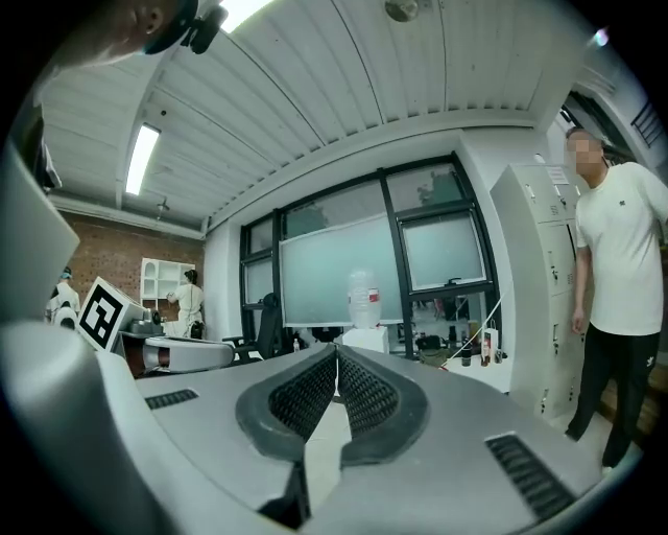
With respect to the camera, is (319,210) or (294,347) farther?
(319,210)

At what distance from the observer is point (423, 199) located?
5.274ft

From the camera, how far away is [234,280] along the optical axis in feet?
8.017

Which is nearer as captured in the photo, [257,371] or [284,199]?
[257,371]

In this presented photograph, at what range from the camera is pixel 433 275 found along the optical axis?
147.1 cm

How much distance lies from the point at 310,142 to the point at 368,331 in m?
2.152

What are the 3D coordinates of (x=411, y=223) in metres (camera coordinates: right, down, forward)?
(0.813, -0.490, 1.620)

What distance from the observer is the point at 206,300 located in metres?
2.598

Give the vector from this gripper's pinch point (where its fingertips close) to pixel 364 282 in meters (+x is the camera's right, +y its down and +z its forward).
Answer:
(0.201, 0.059, 1.030)

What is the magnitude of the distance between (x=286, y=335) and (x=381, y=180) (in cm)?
244.2

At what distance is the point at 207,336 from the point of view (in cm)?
249.2

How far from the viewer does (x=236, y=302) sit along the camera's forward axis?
2.399m

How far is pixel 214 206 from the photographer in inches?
95.65

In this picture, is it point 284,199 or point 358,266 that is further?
point 284,199

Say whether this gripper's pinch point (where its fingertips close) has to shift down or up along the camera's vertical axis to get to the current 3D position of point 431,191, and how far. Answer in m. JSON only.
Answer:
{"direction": "up", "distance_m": 0.934}

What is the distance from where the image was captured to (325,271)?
197.3 cm

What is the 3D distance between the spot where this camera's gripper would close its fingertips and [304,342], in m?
2.224

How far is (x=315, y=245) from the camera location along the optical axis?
6.823 ft

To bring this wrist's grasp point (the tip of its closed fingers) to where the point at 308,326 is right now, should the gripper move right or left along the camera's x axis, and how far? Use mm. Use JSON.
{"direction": "left", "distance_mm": 385}

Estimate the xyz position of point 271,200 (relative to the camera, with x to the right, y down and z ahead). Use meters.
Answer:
(-1.017, -1.032, 2.207)

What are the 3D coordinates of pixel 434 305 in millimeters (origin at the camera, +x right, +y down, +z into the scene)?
(1035, 411, 1517)

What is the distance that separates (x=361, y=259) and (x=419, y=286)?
2.274 feet

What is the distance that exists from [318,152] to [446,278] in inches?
82.61

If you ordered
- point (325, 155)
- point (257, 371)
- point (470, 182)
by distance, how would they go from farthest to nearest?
point (325, 155) → point (470, 182) → point (257, 371)

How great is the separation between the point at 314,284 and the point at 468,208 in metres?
1.988

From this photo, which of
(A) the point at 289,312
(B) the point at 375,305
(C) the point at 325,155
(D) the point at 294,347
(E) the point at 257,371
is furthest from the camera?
(A) the point at 289,312

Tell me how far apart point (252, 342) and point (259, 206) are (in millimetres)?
2134
